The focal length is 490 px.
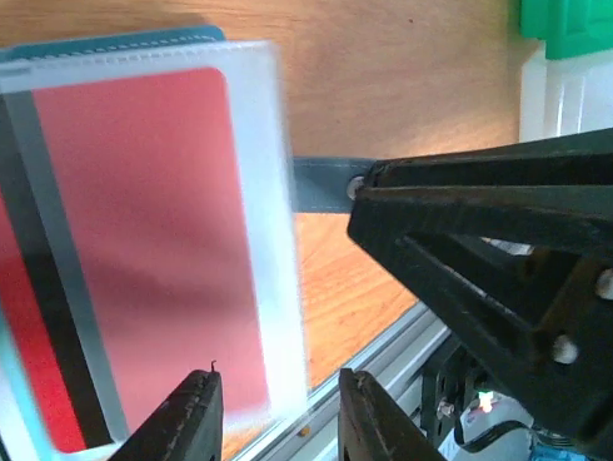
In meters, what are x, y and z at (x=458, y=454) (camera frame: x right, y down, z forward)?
(0.126, 0.185, 0.414)

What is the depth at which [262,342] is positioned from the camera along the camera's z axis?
0.129 m

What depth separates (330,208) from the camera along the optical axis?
0.524 ft

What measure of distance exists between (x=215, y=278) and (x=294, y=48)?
0.092 metres

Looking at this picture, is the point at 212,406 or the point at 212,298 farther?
the point at 212,298

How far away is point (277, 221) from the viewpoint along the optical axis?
125 millimetres

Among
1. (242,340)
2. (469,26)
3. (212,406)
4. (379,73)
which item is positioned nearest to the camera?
(212,406)

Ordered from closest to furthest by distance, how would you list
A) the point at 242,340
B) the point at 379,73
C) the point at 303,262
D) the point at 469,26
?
the point at 242,340, the point at 303,262, the point at 379,73, the point at 469,26

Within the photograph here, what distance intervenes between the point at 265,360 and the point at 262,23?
10.4 centimetres

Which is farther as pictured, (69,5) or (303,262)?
(303,262)

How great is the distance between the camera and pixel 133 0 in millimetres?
118

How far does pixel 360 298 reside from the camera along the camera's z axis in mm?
242

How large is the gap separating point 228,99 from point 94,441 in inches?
3.45

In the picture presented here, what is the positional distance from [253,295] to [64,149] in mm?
57

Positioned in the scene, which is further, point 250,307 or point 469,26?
point 469,26

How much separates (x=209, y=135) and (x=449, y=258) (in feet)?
0.299

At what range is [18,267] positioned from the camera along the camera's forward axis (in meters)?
0.095

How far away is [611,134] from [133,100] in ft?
0.428

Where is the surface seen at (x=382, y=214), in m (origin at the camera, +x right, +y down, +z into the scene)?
(0.020, -0.004, 0.134)

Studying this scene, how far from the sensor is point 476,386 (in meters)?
0.379

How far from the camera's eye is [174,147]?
4.15 inches

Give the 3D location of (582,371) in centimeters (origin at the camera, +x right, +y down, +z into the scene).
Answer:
(6.5, 3.3, 11.9)

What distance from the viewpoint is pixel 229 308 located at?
123 millimetres
